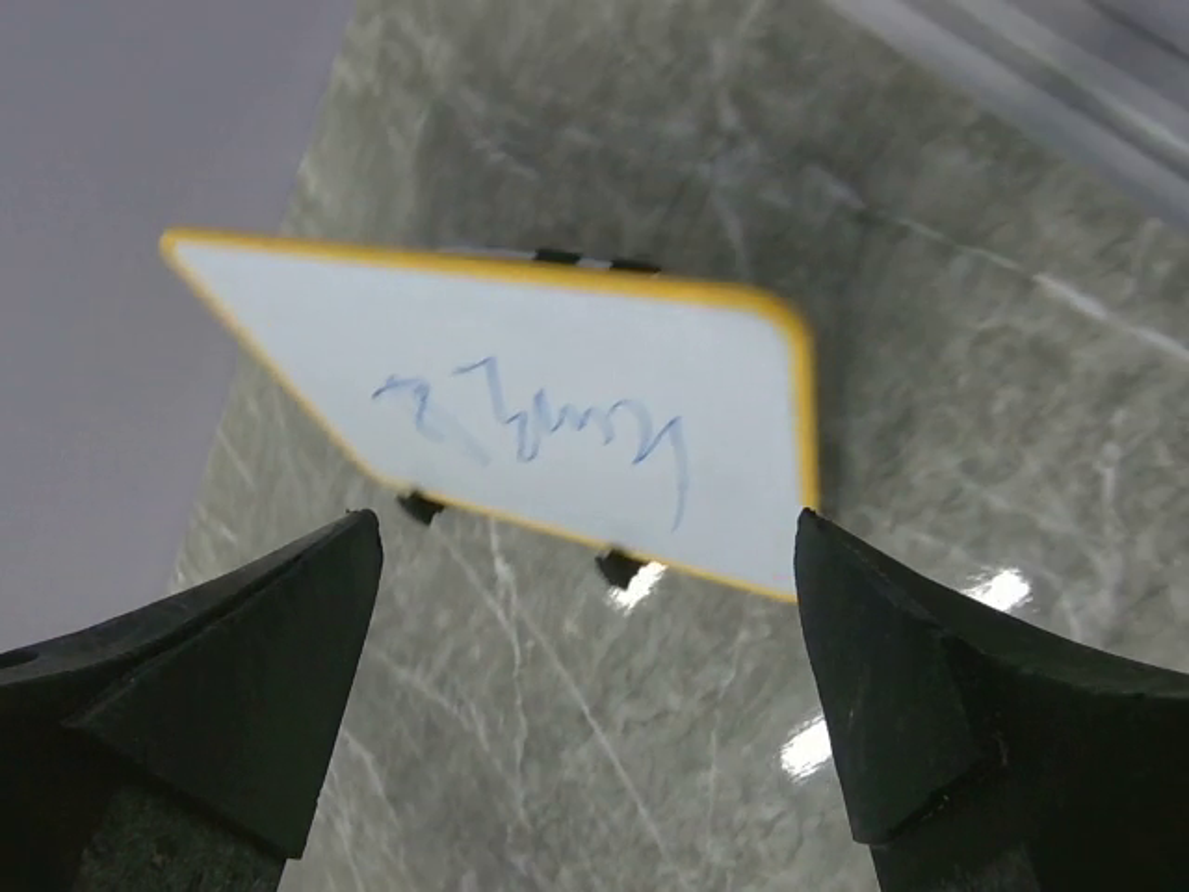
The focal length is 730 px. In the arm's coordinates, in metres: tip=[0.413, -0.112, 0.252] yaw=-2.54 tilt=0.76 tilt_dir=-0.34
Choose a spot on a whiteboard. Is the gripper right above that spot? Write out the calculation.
Whiteboard: pixel (625, 409)
Spot straight below the gripper: (764, 411)
Offset right in the picture ≈ -0.058 m
Offset up in the picture ≈ -0.009 m
Picture right, in the arm's axes = (cos(yaw), sin(yaw)) = (cos(-2.54), sin(-2.54)) = (-0.824, -0.566)
Picture up, in the arm's axes = (-sin(yaw), cos(yaw)) = (0.566, -0.824)
Move = offset right × picture right + offset up × picture up = -0.058 × (-0.824, -0.566) + (-0.009) × (0.566, -0.824) = (0.043, 0.040) m
New position = tip + move = (0.413, -0.112) + (0.043, 0.040) = (0.456, -0.072) m
Distance to move = √(0.043² + 0.040²) = 0.059 m
Lined up (within 0.02 m)? 0.059 ≥ 0.02, so no
